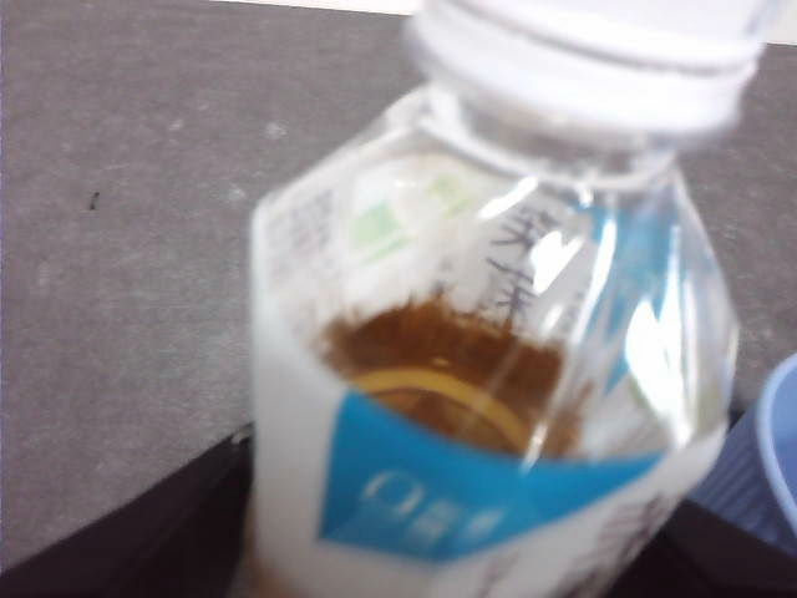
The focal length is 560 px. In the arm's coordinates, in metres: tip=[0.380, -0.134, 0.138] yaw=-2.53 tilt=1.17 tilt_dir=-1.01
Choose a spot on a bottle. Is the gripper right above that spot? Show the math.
Bottle: at (450, 354)
Where the gripper would land: (412, 435)
Error right in the picture: about 0.023 m
Error up in the picture: about 0.082 m
Picture right, in the arm's axes = (cos(yaw), sin(yaw)) = (cos(-2.53), sin(-2.53)) = (-0.819, -0.574)
Picture up, in the arm's axes = (-sin(yaw), cos(yaw)) = (0.574, -0.819)
Move = error right * picture right + error up * picture up = 0.023 * (-0.819, -0.574) + 0.082 * (0.574, -0.819) = (0.028, -0.080) m
Target = tip + move = (0.380, -0.134) + (0.028, -0.080) = (0.408, -0.214) m
Distance to move = sqrt(0.028^2 + (-0.080)^2) = 0.085 m
Lined up (within 0.02 m)? 0.085 >= 0.02, so no
